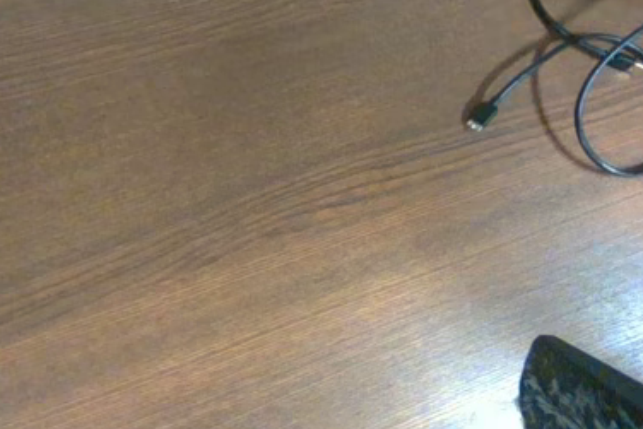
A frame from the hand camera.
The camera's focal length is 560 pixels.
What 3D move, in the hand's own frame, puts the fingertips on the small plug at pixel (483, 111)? Right 7.4 inches, down 3.8 inches, forward 15.0 inches
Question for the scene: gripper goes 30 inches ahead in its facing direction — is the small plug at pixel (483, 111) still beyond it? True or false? False
